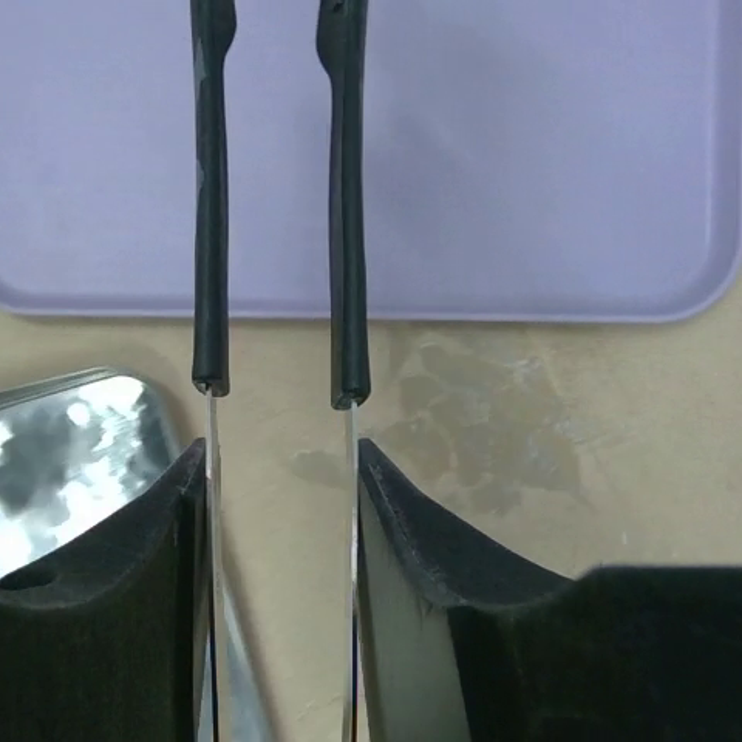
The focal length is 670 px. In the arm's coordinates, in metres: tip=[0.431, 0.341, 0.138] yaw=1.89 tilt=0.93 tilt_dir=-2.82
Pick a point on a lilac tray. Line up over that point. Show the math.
Lilac tray: at (558, 107)
Where the gripper would land: (286, 429)
Offset right in the picture ≈ 0.107 m
Offset up in the picture ≈ 0.127 m
Picture right, in the arm's axes = (cos(yaw), sin(yaw)) = (cos(1.89), sin(1.89)) = (-0.314, 0.949)
Picture up, in the arm's axes = (-sin(yaw), cos(yaw)) = (-0.949, -0.314)
Move = offset right × picture right + offset up × picture up = 0.107 × (-0.314, 0.949) + 0.127 × (-0.949, -0.314) = (-0.154, 0.062) m
New position = tip + move = (0.431, 0.341) + (-0.154, 0.062) = (0.277, 0.403) m
Distance to move = √((-0.154)² + 0.062²) = 0.166 m
Already lined up (within 0.02 m)? 0.166 ≥ 0.02, so no
